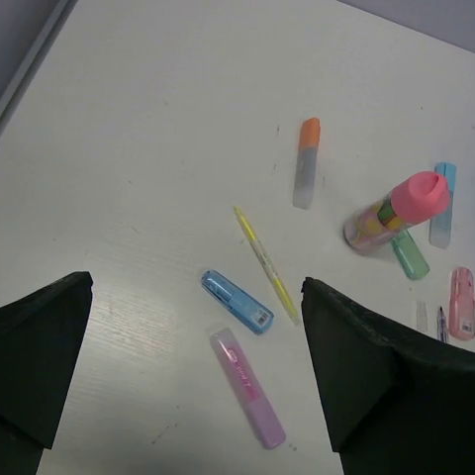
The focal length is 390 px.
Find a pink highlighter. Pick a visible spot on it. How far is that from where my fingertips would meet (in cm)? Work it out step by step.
Where the fingertips would meet: pixel (193, 284), depth ≈ 14.9 cm
Pink highlighter: pixel (254, 403), depth ≈ 36.6 cm
Forward = object depth − fingertip depth = 36.6 − 14.9 = 21.7 cm
Right of the fingertips ≈ 4.9 cm
Down from the fingertips ≈ 13.7 cm
Straight-line distance = √(forward² + right² + down²) = √(21.7² + 4.9² + 13.7²) = 26.1 cm
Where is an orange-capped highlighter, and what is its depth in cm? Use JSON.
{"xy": [310, 131], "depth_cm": 47.4}
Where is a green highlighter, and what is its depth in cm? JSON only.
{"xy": [415, 266], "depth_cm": 44.7}
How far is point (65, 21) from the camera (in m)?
0.49
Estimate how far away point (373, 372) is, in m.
0.08
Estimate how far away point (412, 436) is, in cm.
6.8
